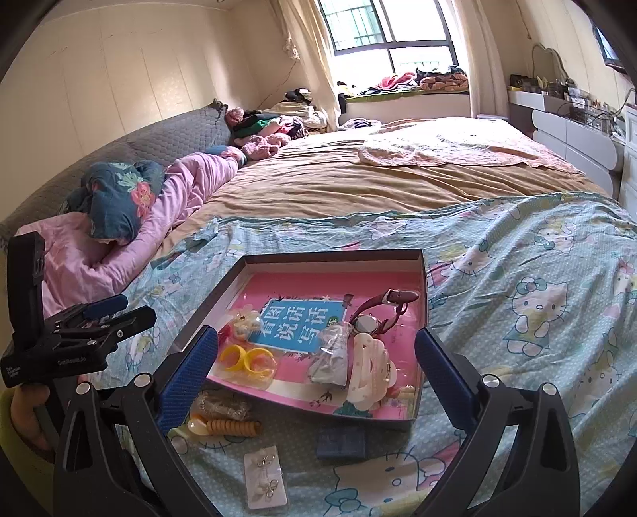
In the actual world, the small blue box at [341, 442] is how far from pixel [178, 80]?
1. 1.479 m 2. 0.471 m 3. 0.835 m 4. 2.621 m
4.
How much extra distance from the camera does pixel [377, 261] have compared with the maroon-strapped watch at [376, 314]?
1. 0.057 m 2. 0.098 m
1.
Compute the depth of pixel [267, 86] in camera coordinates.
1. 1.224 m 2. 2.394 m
2.
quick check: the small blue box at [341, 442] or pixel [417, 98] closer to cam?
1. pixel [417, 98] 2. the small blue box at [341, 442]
2.
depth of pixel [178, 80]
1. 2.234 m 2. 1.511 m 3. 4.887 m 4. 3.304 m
2.
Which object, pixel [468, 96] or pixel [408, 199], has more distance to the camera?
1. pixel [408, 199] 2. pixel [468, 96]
2.
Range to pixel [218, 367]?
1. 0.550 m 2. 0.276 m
2.
